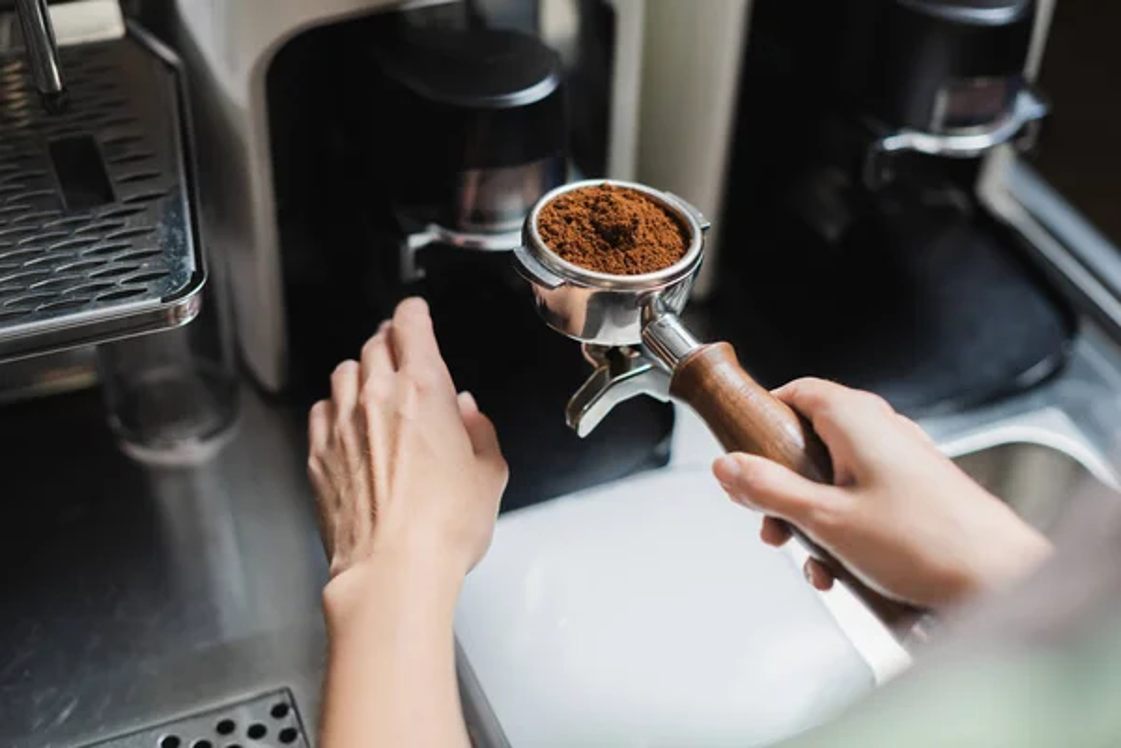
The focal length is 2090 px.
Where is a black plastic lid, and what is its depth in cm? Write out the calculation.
Location: (473, 68)
Edges: (382, 58), (561, 75)
Apparent span = √((561 − 382)² + (75 − 58)²) = 180 px
Physical span ≈ 8.5 cm
Distance from the camera = focal length × physical span / apparent span = 2090 × 8.5 / 180 = 98.7 cm
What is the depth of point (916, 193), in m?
1.24
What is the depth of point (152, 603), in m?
1.02
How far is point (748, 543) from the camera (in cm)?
100.8
